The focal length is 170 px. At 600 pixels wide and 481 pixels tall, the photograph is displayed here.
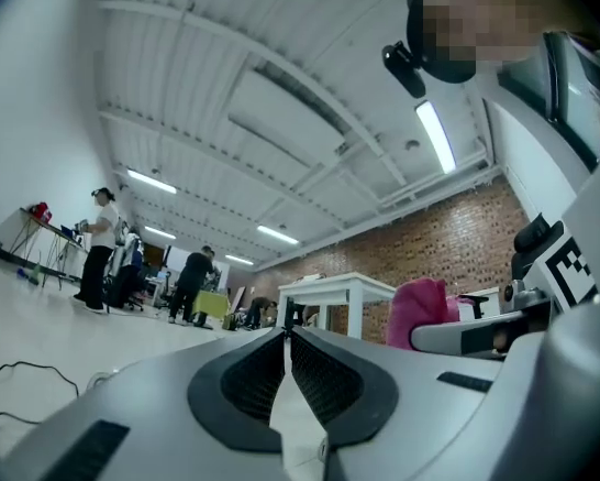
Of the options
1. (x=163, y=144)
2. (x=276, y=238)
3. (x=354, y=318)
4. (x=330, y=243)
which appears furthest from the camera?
(x=276, y=238)

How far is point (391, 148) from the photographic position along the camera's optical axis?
2.19 meters

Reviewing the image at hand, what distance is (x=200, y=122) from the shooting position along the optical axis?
200.8 centimetres

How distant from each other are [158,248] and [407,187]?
8214mm

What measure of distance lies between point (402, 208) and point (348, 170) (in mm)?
1394

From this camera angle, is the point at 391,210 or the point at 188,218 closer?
the point at 391,210

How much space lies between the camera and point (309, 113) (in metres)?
1.66

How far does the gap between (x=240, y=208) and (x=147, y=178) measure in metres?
2.20

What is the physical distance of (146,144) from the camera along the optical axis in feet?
7.15

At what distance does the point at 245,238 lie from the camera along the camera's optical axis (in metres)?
5.47

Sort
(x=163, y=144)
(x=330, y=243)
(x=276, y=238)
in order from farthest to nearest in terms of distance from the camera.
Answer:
1. (x=276, y=238)
2. (x=330, y=243)
3. (x=163, y=144)

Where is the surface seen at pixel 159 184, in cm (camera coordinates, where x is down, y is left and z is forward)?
(-115.9, 279.0, 261.6)

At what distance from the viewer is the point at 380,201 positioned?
2.92 metres

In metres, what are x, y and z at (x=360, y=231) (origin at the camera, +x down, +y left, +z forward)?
(-0.198, -1.356, 3.626)

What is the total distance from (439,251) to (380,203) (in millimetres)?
1317

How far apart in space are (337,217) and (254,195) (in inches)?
79.68

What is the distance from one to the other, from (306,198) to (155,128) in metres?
3.09

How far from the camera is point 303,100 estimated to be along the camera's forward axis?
1.75 metres

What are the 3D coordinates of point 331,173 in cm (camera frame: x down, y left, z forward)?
(-117.9, -55.9, 282.0)

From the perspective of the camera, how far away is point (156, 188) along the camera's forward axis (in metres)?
3.32

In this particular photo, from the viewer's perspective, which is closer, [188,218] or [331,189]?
[331,189]

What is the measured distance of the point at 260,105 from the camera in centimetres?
156.9

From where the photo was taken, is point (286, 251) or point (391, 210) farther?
point (286, 251)
